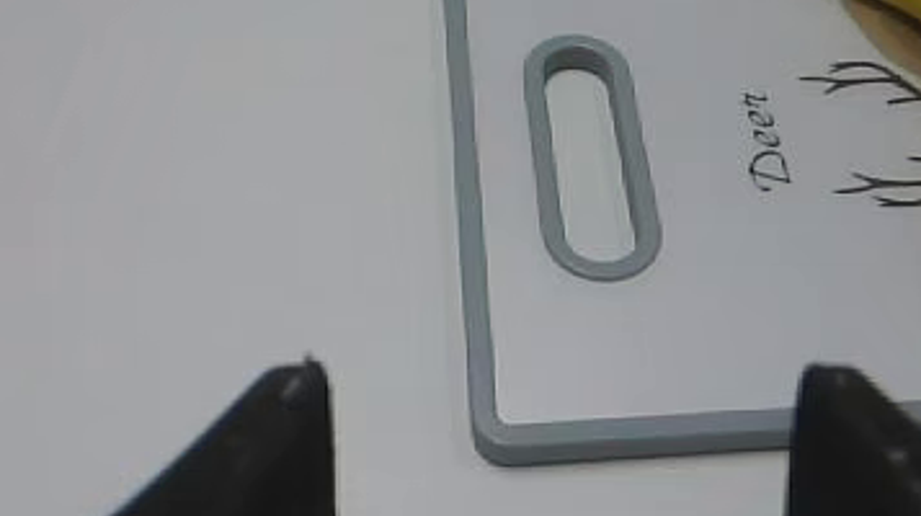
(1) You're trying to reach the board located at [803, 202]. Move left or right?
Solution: right
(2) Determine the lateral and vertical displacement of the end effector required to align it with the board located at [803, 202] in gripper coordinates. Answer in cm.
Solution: 8.9 to the right, 10.6 down
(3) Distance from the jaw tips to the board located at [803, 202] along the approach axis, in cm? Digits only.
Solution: 30.1
